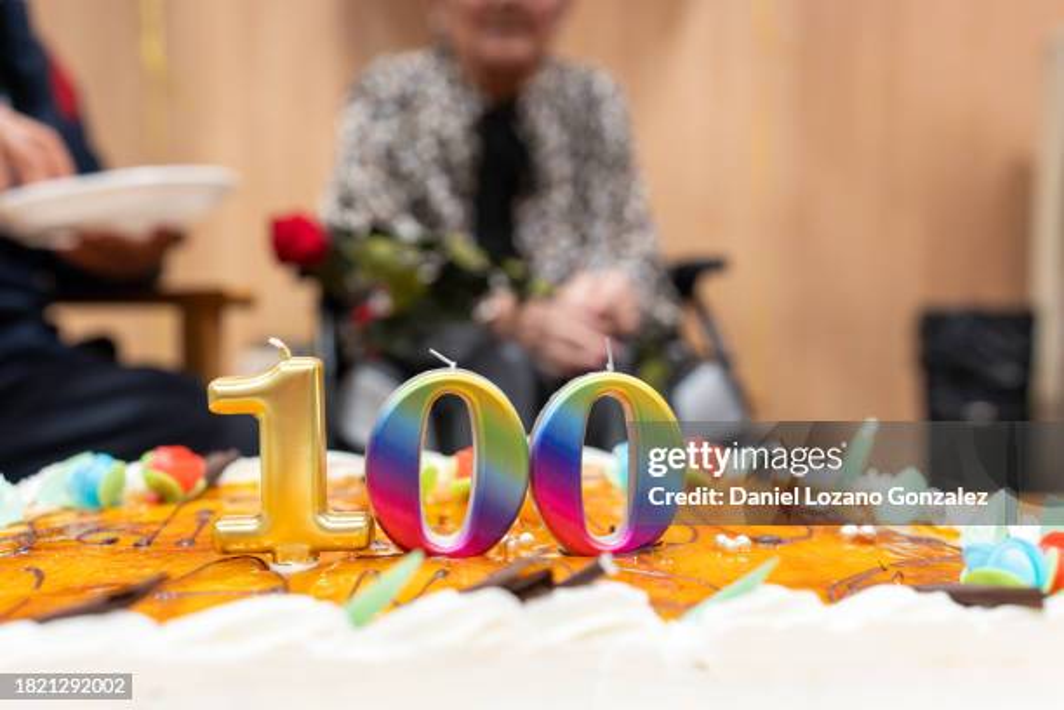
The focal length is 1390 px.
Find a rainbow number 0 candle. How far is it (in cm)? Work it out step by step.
Position in the image: (487, 468)
Opposite edges: (442, 554), (452, 364)
Apparent size = sqrt((452 - 442)^2 + (554 - 364)^2) = 190 px
Real size: about 6.0 cm
Depth = focal length * real size / apparent size = 1390 * 6.0 / 190 = 43.9 cm
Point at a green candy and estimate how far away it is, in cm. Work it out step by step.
Position in the image: (736, 587)
Opposite edges: (685, 618), (778, 562)
Apparent size = sqrt((778 - 685)^2 + (618 - 562)^2) = 109 px
Real size: about 3.3 cm
Depth = focal length * real size / apparent size = 1390 * 3.3 / 109 = 42.1 cm
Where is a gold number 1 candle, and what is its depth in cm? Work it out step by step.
Position in the image: (287, 465)
Opposite edges: (272, 340), (301, 561)
Apparent size = sqrt((301 - 272)^2 + (561 - 340)^2) = 223 px
Real size: about 7.1 cm
Depth = focal length * real size / apparent size = 1390 * 7.1 / 223 = 44.3 cm
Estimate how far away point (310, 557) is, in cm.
44.7
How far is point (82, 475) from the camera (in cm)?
51.7
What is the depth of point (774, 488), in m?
0.457
